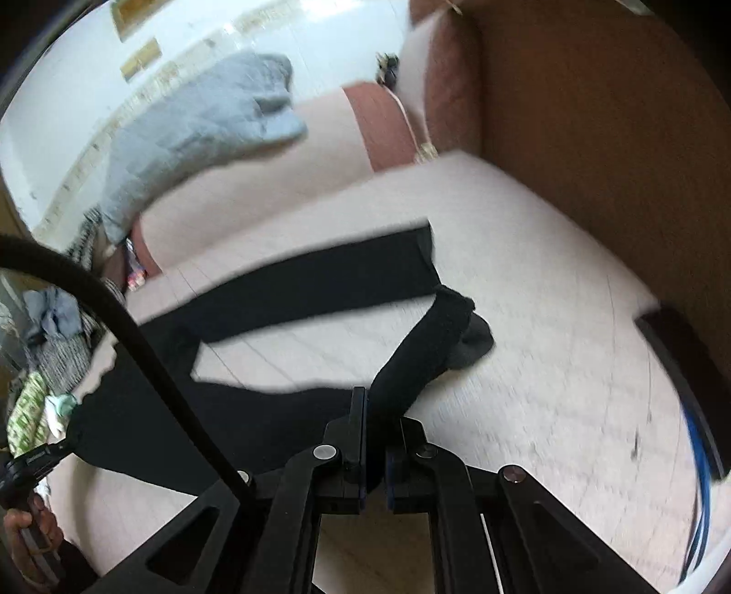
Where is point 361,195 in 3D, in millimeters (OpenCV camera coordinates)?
(-10, -206, 439)

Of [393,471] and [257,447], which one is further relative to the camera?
[257,447]

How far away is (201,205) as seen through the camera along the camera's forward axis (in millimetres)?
479

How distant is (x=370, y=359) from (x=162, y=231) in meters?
0.584

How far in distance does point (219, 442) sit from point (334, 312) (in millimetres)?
155

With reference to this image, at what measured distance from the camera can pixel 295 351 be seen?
9.56 inches

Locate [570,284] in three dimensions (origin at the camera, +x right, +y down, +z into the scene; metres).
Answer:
(0.175, -0.029, 0.196)

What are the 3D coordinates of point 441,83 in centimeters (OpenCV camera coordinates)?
(13.5, -42.9, 36.8)

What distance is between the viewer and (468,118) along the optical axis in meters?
0.390

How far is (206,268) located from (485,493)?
1.512 ft

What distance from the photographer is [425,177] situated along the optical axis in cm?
42.6

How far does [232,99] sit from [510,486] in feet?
2.036

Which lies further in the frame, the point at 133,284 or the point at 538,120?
the point at 133,284

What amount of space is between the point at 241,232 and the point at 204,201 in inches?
5.72

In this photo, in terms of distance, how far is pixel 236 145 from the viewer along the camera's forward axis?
0.411 metres

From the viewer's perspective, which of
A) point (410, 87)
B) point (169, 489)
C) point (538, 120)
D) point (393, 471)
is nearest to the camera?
point (393, 471)

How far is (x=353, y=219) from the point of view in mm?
385

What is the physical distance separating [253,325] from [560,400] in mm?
278

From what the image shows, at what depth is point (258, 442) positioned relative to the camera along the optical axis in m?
0.178

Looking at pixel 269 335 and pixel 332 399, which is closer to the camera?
pixel 332 399

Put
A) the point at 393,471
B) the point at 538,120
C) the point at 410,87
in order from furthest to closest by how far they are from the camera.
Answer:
the point at 410,87
the point at 538,120
the point at 393,471

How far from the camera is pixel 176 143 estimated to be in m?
0.377

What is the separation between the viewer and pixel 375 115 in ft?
1.450
